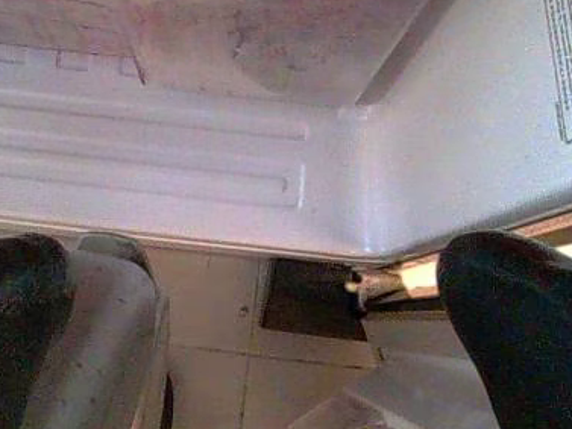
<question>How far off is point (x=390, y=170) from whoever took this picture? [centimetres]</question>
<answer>Approx. 43 centimetres</answer>
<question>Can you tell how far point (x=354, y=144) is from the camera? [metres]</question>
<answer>Approx. 0.46 metres</answer>
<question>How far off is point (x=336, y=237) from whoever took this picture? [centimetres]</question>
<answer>Approx. 45 centimetres</answer>
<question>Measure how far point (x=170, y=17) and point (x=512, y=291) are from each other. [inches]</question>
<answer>Approx. 12 inches</answer>
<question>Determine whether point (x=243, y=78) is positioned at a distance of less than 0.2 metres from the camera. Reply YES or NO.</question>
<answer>NO</answer>
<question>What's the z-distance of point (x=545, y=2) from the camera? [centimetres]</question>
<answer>Approx. 22 centimetres</answer>
